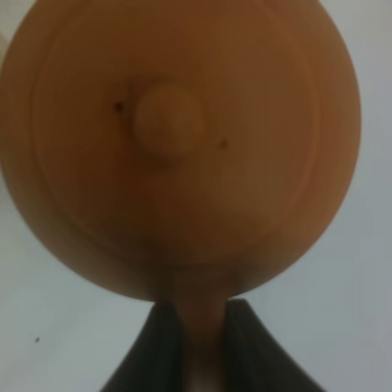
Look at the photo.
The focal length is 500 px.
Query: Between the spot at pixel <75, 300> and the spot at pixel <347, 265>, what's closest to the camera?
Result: the spot at pixel <75, 300>
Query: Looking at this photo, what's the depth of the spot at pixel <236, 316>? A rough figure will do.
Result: 10 centimeters
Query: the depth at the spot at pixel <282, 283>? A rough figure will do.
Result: 45 centimeters
